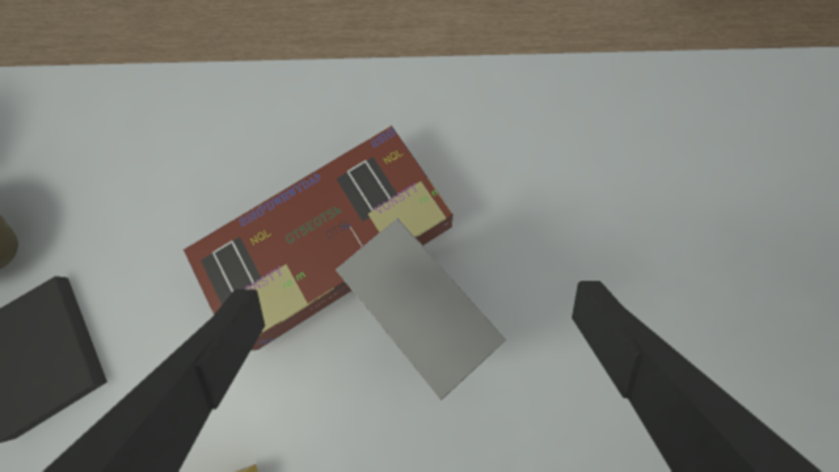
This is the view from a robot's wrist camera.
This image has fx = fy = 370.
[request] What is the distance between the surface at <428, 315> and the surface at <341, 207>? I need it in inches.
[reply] 5.0
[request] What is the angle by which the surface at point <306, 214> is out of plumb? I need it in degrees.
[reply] 90
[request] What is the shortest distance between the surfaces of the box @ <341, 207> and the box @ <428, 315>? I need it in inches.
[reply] 0.2
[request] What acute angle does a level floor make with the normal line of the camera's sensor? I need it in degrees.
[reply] 76
